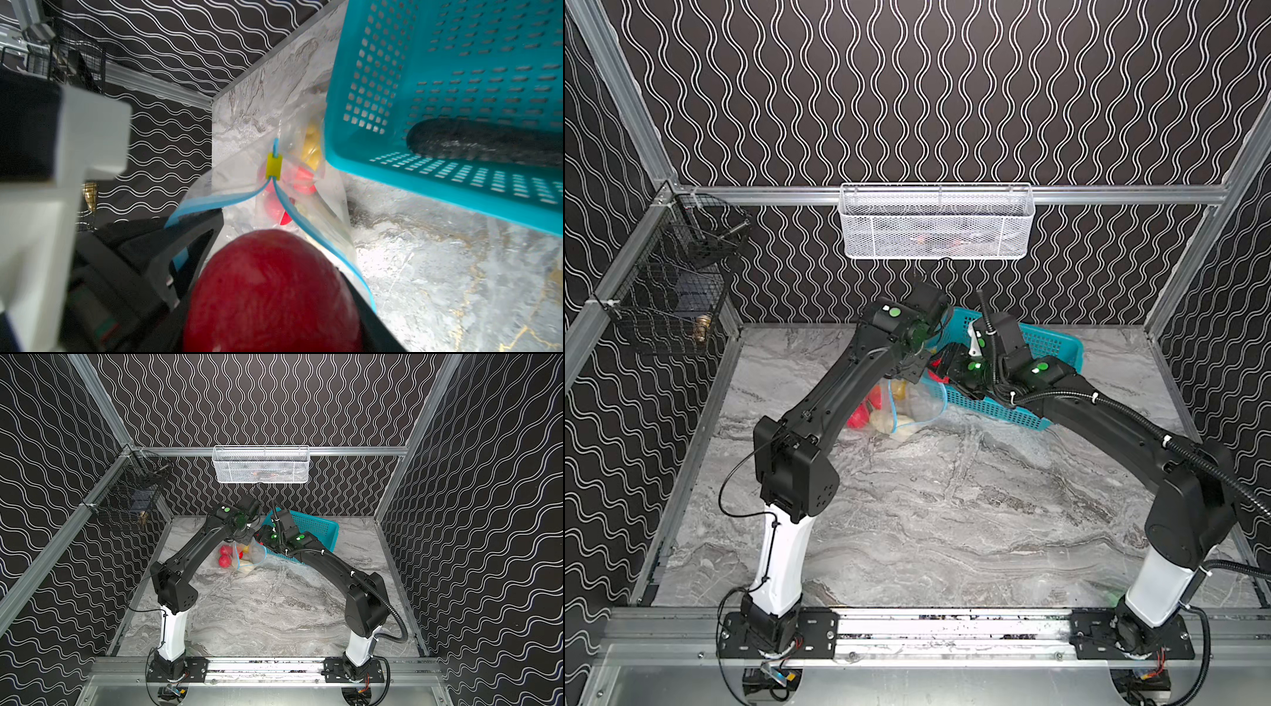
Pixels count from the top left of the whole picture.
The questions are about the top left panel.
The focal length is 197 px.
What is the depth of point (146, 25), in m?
0.423
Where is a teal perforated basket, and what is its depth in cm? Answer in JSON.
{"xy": [457, 76], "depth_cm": 21.4}
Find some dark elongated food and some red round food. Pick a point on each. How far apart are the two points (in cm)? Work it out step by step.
Dark elongated food: at (487, 143), depth ≈ 17.1 cm
Red round food: at (271, 293), depth ≈ 5.9 cm
Difference across the image ≈ 19.6 cm
Depth difference = 17.1 − 5.9 = 11.2 cm
Distance = √(difference across the image² + depth difference²) = √(19.6² + 11.2²) = 22.6 cm
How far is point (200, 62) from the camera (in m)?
0.533
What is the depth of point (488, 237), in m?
0.192
